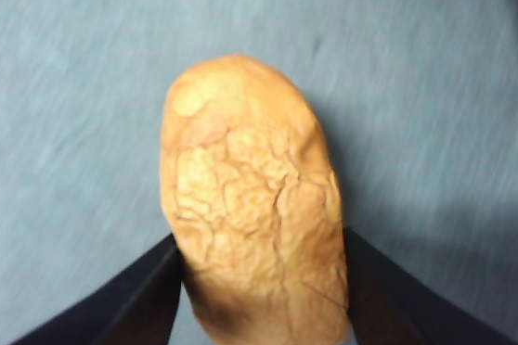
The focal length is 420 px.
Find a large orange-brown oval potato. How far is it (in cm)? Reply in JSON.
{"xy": [254, 200], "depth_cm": 9.7}
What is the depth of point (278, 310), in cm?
9.9
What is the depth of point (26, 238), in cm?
15.3
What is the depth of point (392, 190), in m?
0.151
